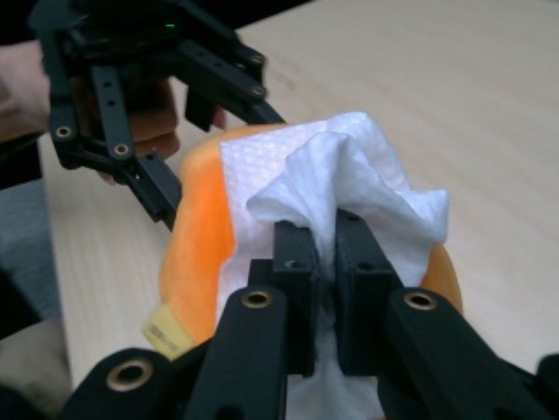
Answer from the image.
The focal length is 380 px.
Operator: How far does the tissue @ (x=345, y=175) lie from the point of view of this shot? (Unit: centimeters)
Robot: 9.5
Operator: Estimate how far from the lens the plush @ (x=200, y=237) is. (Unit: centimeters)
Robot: 11.2
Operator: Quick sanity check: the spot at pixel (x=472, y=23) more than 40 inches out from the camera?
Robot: no
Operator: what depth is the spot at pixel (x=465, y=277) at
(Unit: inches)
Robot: 8.7
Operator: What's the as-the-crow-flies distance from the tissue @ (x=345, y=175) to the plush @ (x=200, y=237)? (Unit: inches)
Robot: 1.8
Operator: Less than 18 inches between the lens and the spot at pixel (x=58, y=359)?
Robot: yes
